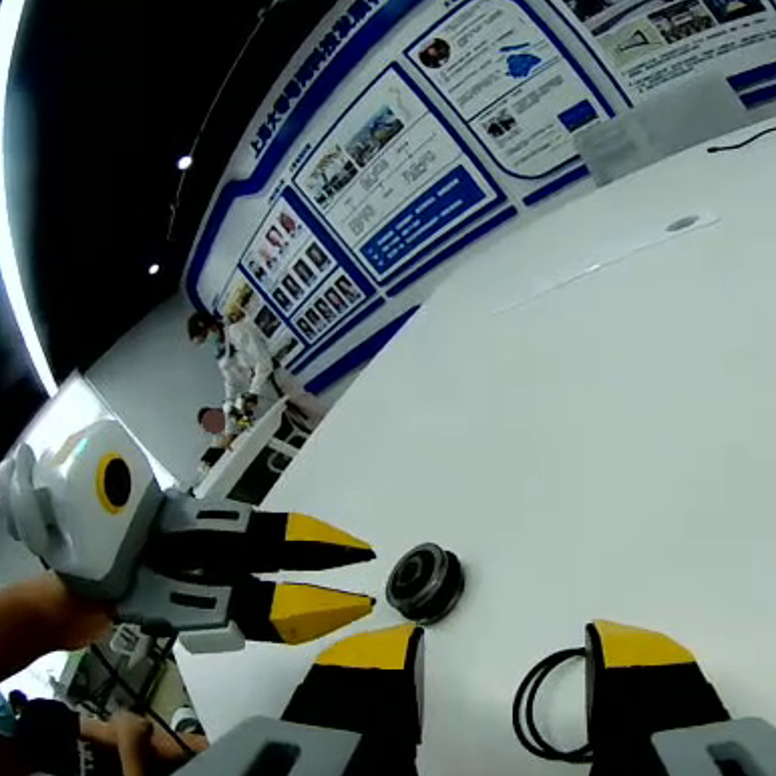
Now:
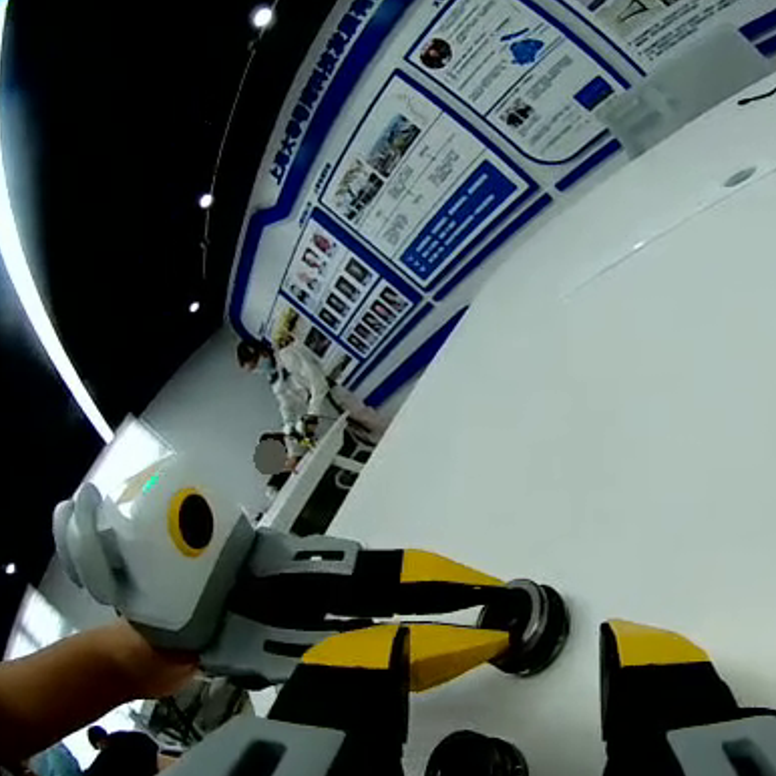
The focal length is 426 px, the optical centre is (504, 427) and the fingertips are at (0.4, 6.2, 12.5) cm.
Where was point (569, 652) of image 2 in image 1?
[462, 612]
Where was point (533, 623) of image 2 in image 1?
[431, 581]
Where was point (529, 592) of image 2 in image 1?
[434, 554]
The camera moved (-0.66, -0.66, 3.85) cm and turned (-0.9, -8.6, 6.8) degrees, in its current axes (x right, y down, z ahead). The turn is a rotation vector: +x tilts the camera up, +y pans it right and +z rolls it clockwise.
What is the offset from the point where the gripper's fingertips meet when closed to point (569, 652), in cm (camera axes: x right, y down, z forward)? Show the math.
Match in image 1: (462, 612)
Lens distortion: too large to triangulate
Depth ≈ 15.5 cm
Right of the camera ≈ 2.7 cm
Down from the camera ≈ 9.2 cm
Offset = (right, down, depth) - fingertips = (2.7, 9.2, 15.5) - (0.4, 6.2, 12.5) = (2.3, 3.0, 3.0) cm
Would closing now pinch that exact spot? no
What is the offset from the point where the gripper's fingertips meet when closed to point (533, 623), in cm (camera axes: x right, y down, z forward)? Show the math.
Match in image 1: (431, 581)
Lens distortion: too large to triangulate
Depth ≈ 15.8 cm
Right of the camera ≈ 1.1 cm
Down from the camera ≈ 7.9 cm
Offset = (right, down, depth) - fingertips = (1.1, 7.9, 15.8) - (0.4, 6.2, 12.5) = (0.7, 1.7, 3.3) cm
Would closing now pinch that exact spot? no
